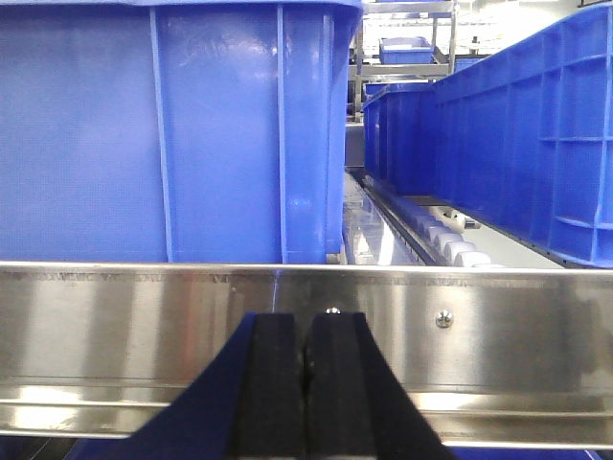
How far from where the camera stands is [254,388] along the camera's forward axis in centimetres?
8.4

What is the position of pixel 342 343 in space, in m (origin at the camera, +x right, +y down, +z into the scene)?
(0.010, 0.028, 0.097)

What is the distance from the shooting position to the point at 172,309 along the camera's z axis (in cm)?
25.9

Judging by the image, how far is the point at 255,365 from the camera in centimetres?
9.1

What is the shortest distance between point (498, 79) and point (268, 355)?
0.42 meters

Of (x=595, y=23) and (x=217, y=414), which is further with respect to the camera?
(x=595, y=23)

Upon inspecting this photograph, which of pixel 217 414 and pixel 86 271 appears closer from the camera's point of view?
pixel 217 414

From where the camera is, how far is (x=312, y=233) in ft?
0.91

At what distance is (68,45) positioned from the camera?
0.25 metres

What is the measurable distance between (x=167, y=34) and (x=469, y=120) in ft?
1.25

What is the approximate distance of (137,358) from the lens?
0.842 ft

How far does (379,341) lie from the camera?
9.97 inches

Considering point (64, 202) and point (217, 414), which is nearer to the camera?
point (217, 414)

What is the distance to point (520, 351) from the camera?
0.25 m

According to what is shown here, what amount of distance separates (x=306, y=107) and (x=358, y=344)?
7.17 inches

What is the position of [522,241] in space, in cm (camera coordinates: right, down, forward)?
(19.2, 2.8, 40.2)

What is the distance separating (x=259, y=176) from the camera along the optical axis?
27.2 cm

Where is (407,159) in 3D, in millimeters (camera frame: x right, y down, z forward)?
(176, -76, 739)

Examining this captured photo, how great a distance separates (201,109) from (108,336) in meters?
0.13

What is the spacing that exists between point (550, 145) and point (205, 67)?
25.4cm

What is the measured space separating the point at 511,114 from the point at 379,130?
477 mm
